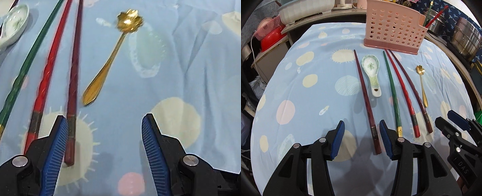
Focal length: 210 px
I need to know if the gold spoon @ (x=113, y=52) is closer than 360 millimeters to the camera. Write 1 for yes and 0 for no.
1

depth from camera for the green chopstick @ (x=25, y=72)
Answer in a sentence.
The green chopstick @ (x=25, y=72) is at a depth of 192 millimeters.

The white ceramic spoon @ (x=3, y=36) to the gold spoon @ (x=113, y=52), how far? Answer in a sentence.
The distance from the white ceramic spoon @ (x=3, y=36) to the gold spoon @ (x=113, y=52) is 134 millimeters.

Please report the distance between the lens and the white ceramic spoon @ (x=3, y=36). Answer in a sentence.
From the lens, the white ceramic spoon @ (x=3, y=36) is about 213 millimeters away.

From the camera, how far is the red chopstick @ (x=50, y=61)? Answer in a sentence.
The distance between the camera and the red chopstick @ (x=50, y=61) comes out to 198 millimeters.

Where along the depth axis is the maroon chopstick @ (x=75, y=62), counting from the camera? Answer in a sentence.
The distance between the camera and the maroon chopstick @ (x=75, y=62) comes out to 198 millimeters.

